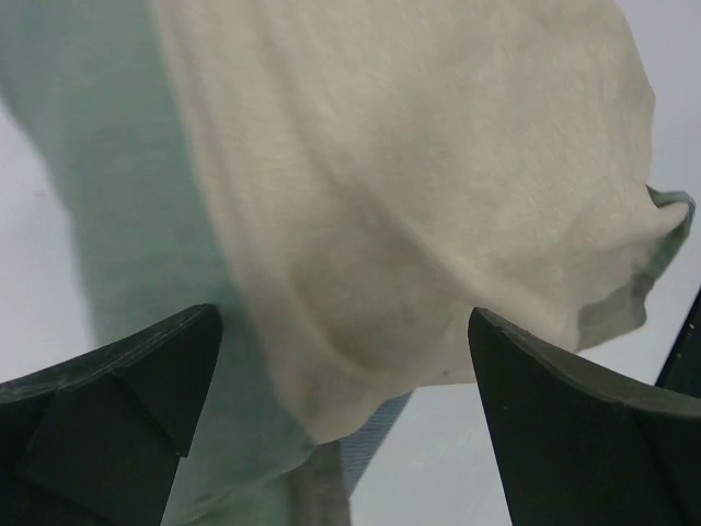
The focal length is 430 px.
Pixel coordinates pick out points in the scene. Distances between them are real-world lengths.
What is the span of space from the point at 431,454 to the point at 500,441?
22.1 centimetres

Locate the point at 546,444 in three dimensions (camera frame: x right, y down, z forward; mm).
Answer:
(40, 37, 89)

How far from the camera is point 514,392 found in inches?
4.27

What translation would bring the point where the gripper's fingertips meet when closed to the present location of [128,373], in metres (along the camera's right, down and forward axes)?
(-0.045, 0.007, -0.057)

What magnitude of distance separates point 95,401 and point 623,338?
402 mm

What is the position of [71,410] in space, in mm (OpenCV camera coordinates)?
(-50, 25, 75)

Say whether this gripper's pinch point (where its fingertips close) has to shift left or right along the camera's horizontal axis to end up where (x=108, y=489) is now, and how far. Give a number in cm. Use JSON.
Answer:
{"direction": "left", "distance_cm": 4.6}

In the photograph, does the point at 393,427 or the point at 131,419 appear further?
the point at 393,427

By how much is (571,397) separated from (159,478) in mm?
99

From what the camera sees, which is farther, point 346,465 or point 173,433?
point 346,465

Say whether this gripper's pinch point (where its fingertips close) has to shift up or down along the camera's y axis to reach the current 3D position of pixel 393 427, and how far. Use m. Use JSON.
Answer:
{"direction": "down", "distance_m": 0.102}

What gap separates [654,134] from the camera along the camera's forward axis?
0.396 meters

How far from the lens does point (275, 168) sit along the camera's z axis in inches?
5.82

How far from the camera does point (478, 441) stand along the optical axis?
0.328 meters

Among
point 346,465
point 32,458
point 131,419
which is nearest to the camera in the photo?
point 32,458

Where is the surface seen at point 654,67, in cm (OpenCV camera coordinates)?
(28.4, -19.0, 40.2)

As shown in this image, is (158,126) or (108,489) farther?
(158,126)

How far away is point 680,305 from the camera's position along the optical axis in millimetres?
383

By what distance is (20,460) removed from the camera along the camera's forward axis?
0.211 feet

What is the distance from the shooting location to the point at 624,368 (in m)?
0.363

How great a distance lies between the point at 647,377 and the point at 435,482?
21.0 centimetres

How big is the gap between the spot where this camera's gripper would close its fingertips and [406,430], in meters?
0.202

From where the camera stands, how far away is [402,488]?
31.2cm

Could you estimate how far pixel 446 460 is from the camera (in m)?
0.321

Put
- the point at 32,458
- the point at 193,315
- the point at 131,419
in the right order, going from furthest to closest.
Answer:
1. the point at 193,315
2. the point at 131,419
3. the point at 32,458

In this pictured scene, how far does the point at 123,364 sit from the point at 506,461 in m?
0.098
